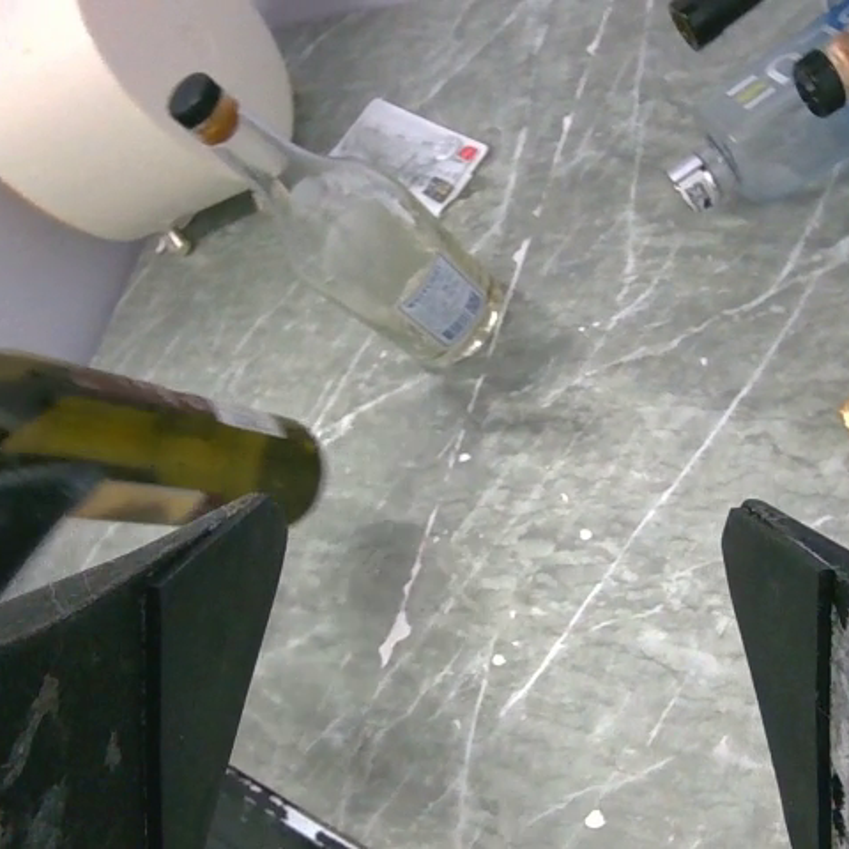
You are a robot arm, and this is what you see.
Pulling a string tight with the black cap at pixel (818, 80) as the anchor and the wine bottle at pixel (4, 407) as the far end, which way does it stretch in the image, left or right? Left
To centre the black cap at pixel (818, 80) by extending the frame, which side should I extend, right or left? Right
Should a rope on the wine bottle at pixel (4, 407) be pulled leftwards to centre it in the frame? No
